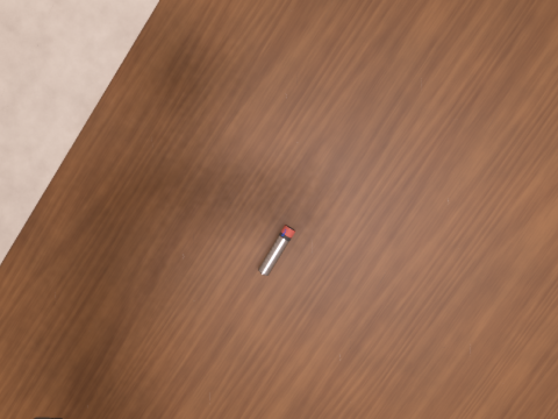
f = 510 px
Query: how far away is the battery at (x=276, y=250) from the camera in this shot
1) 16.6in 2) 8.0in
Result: 1
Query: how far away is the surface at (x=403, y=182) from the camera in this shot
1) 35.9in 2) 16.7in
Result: 2
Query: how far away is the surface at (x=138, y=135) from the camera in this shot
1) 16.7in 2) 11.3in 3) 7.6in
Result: 1
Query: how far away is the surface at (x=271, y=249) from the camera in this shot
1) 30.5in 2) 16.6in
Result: 2
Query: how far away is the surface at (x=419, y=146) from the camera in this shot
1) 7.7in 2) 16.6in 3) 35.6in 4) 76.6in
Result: 2
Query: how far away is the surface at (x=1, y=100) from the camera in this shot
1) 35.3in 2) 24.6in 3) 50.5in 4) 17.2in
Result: 3
